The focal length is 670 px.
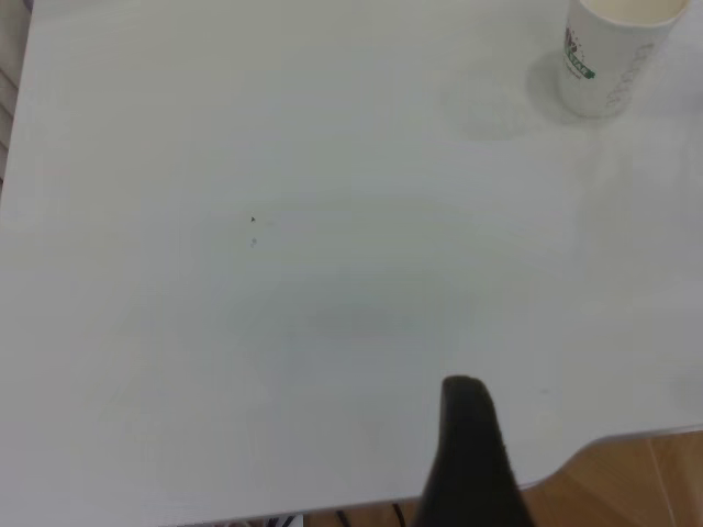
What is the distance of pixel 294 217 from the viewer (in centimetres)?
55.7

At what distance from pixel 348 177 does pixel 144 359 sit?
0.221 meters

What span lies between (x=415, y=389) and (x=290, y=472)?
0.106 m

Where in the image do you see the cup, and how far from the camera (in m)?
[610,51], 0.499 m

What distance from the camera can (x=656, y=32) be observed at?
0.478 meters

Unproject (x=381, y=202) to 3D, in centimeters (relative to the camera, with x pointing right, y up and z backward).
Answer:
(1.9, 5.8, -55.9)

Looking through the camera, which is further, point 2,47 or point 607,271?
point 2,47

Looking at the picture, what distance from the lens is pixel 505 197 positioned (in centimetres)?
55.4

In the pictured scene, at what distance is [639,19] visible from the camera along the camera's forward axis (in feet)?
1.742

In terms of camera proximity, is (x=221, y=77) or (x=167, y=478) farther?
(x=221, y=77)

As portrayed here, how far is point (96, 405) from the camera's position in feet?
1.637

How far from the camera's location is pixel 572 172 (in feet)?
1.836

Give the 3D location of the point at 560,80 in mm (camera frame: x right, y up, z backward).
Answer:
(170, 162, -573)

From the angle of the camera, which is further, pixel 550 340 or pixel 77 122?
pixel 77 122

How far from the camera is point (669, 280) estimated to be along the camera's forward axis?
514 mm

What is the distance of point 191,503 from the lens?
0.466 metres

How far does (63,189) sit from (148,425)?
228 millimetres

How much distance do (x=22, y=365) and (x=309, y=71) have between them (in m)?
0.347
